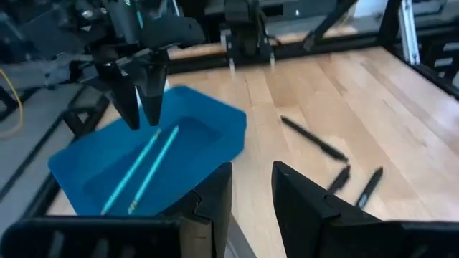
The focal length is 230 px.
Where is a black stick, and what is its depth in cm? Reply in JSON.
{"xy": [327, 147], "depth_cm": 37.1}
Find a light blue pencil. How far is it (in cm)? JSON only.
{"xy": [156, 163], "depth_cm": 38.9}
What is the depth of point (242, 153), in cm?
39.4
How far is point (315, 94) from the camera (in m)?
0.493
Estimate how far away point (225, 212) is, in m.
0.075
